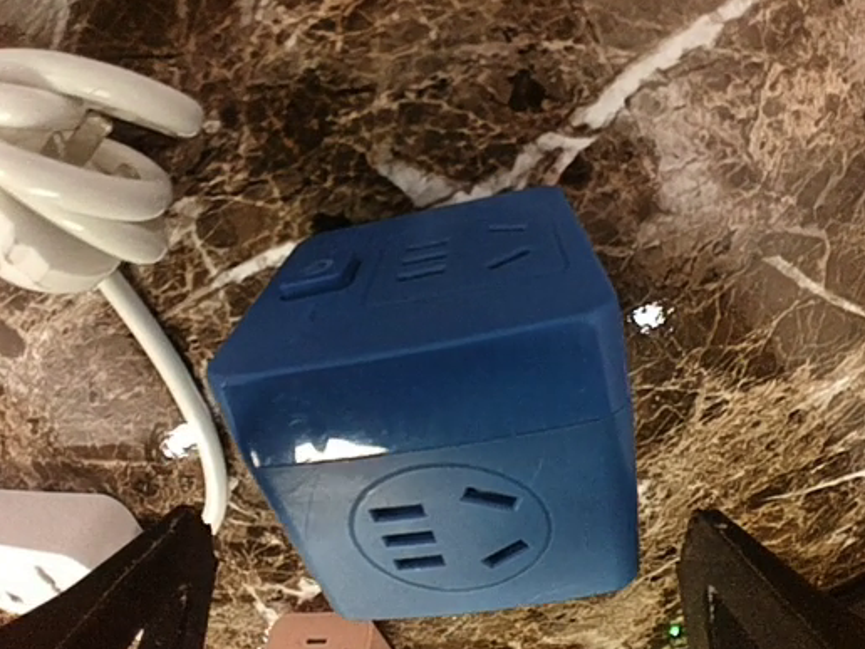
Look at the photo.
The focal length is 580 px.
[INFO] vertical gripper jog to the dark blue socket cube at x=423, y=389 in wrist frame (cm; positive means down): -4.1
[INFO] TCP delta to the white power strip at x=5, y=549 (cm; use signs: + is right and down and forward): (-15.9, 7.1, 2.3)
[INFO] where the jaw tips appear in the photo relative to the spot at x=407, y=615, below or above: above
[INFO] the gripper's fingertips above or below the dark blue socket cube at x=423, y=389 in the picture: below
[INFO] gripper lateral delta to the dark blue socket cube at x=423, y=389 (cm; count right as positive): -0.3
